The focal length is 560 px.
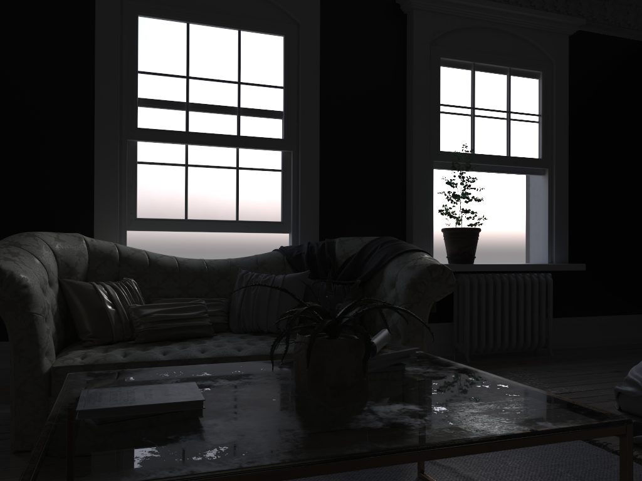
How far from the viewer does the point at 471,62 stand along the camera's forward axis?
5.50m

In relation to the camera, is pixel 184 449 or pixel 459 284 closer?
pixel 184 449

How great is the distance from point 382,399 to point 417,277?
6.37 ft

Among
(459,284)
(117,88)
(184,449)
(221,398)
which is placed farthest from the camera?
(459,284)

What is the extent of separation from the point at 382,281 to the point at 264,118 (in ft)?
6.17

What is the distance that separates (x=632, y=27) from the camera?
20.6ft

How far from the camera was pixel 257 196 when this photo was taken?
4832 mm

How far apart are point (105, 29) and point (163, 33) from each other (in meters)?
0.44

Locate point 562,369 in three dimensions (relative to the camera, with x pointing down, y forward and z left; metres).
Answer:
(1.03, 4.86, -2.11)

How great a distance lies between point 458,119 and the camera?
545 centimetres

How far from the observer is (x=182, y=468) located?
111cm

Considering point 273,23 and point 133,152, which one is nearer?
point 133,152

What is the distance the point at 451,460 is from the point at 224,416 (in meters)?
1.60

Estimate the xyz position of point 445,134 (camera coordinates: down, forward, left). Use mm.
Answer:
(-1141, 5402, -1209)

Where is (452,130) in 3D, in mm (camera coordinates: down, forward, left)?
(-1182, 5426, -1282)

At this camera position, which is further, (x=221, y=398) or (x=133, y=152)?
(x=133, y=152)

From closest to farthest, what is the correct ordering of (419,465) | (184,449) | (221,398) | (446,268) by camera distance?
(184,449), (221,398), (419,465), (446,268)

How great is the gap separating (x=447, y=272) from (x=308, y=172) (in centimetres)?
182

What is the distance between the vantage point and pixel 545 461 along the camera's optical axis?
2667 mm

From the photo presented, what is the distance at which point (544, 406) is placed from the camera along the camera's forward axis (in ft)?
5.19

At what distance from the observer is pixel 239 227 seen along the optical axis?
4749 mm

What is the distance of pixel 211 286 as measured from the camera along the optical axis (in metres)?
4.03

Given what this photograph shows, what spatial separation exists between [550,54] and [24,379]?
557 centimetres
